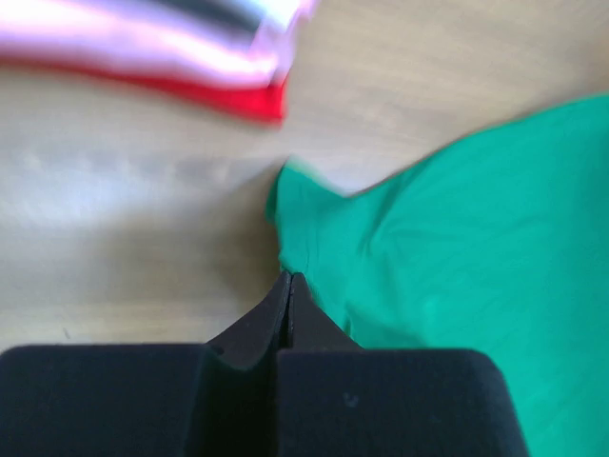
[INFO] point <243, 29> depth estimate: 8 inches.
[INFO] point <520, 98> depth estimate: 16 inches.
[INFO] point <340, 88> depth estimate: 12 inches.
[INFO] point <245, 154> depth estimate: 11 inches.
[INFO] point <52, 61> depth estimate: 8 inches.
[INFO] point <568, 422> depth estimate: 18 inches.
